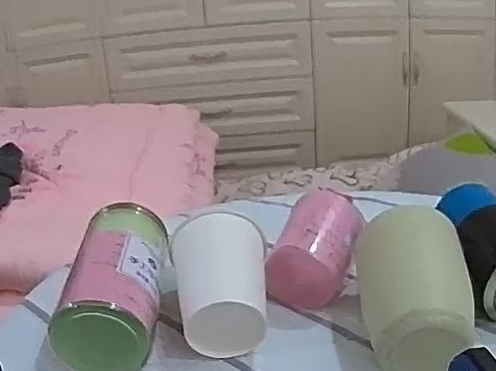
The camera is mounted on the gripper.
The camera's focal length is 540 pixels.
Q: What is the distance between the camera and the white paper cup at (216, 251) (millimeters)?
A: Estimated at 356 mm.
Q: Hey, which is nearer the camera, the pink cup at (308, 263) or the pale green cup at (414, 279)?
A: The pale green cup, I think.
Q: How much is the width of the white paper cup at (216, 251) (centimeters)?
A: 5.7 cm or so.
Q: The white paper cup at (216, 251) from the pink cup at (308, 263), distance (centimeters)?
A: Roughly 6.5 cm.
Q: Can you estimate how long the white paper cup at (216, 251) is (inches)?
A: That's around 4.1 in.
